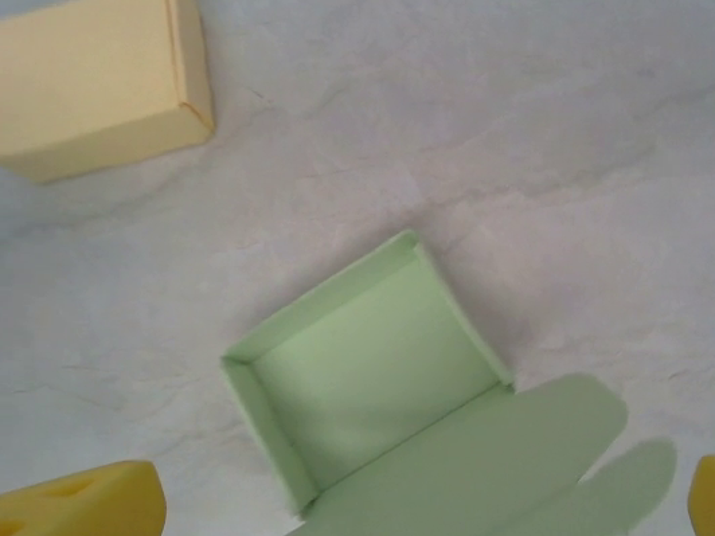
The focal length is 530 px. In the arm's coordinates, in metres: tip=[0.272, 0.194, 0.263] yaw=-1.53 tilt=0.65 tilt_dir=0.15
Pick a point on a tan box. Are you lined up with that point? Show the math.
Tan box: pixel (101, 83)
Going straight down, the gripper lands at: (457, 413)
Error right in the picture ≈ -0.235 m
Error up in the picture ≈ 0.223 m
Picture right, in the arm's axes = (cos(yaw), sin(yaw)) = (cos(-1.53), sin(-1.53)) = (0.041, -0.999)
Picture up, in the arm's axes = (-sin(yaw), cos(yaw)) = (0.999, 0.041)
Move = error right × picture right + error up × picture up = -0.235 × (0.041, -0.999) + 0.223 × (0.999, 0.041) = (0.213, 0.244) m
New position = tip + move = (0.272, 0.194) + (0.213, 0.244) = (0.485, 0.438) m
Distance to move = √(0.213² + 0.244²) = 0.324 m
Lined up (within 0.02 m)? 0.324 ≥ 0.02, so no
